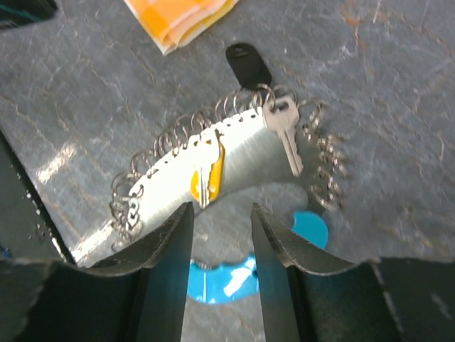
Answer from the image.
[request] In pixel coordinates where y counts downward from the top row, which of the key located at [281, 119] or the yellow tag located at [215, 179] has the larger y value?
[reply] The yellow tag
[request] Would pushing the key located at [281, 119] toward the gripper mean moving it leftward in the camera's view?
[reply] Yes
[request] If you convert top-origin pixel y to y-up coordinates using y' = height - y, which has the larger y', the yellow tag located at [215, 179] or the key located at [281, 119]?
[reply] The key
